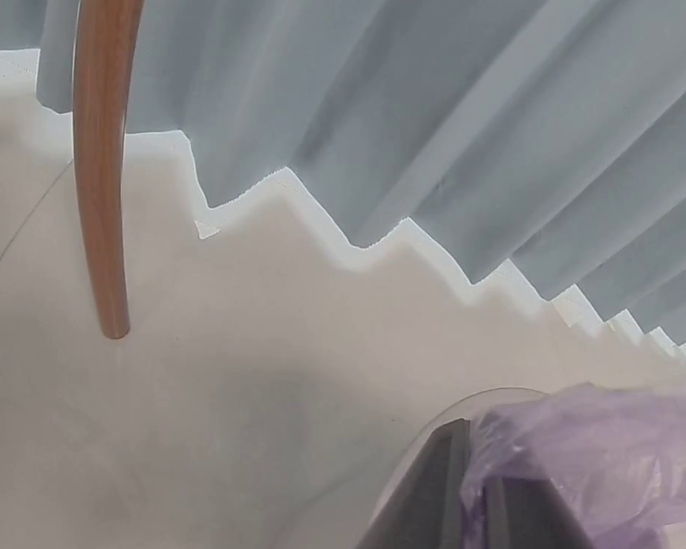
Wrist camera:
Which is the more faraway one, the surface at [674, 255] or the surface at [654, 188]?
The surface at [674, 255] is further away.
Is the surface at [329, 424] less than 170mm out from the lens?
No
depth of the surface at [547, 109]
Approximately 404mm.
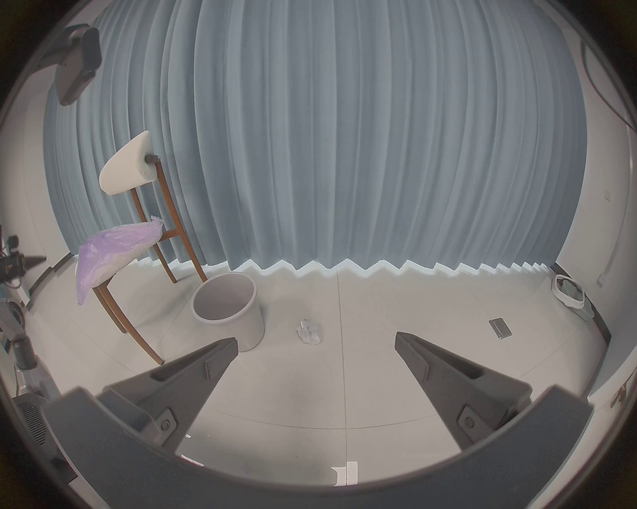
Which is the more faraway one, the surface at [165, 284] or the surface at [285, 143]?
The surface at [165, 284] is further away.
Is the surface at [386, 155] less than 270mm out from the lens?
No
depth of the surface at [221, 124]
Approximately 600mm.
